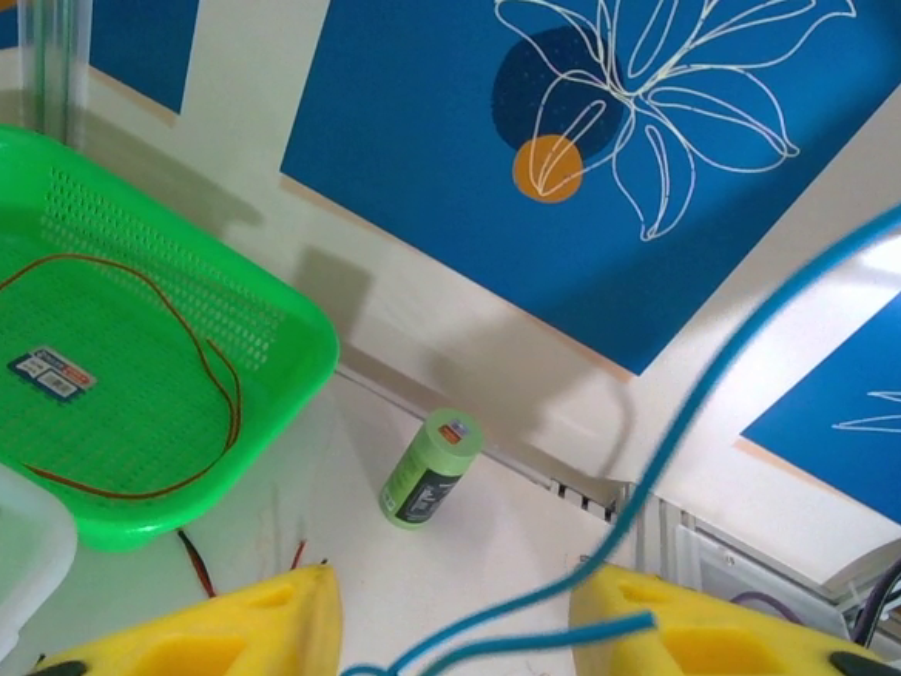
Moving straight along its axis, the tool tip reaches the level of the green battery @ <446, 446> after 320 mm.
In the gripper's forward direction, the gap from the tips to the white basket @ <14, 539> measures 173 mm.
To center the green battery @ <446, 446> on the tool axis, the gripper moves 3 mm to the left and 180 mm down.
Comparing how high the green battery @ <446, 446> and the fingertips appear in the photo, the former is higher.
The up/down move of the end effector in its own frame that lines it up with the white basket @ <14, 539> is 143 mm down.
